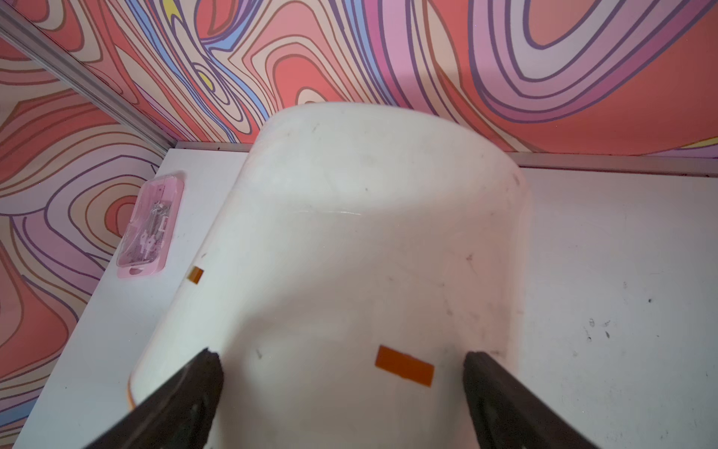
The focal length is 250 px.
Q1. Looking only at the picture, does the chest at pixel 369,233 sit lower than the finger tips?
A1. No.

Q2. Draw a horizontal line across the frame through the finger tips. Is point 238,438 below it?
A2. Yes.

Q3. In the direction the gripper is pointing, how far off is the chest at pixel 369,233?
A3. 38 mm.

